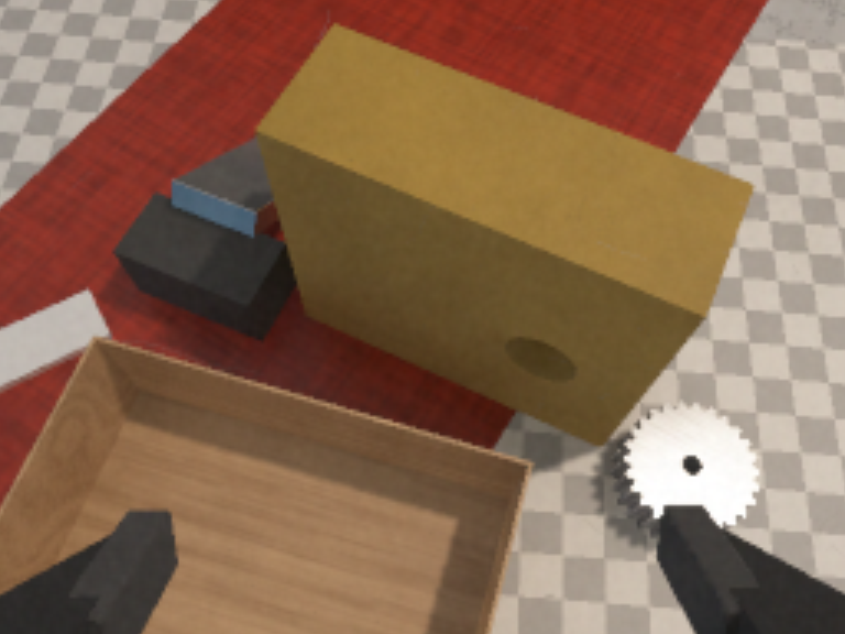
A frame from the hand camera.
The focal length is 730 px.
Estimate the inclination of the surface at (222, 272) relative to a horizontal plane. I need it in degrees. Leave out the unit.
1
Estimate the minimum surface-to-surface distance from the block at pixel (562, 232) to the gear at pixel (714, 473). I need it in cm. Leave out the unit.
0.6
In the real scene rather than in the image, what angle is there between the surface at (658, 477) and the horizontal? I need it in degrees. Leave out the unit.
1
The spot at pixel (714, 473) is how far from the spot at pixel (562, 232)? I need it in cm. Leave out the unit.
13.6
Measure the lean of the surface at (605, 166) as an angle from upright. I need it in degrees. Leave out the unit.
90
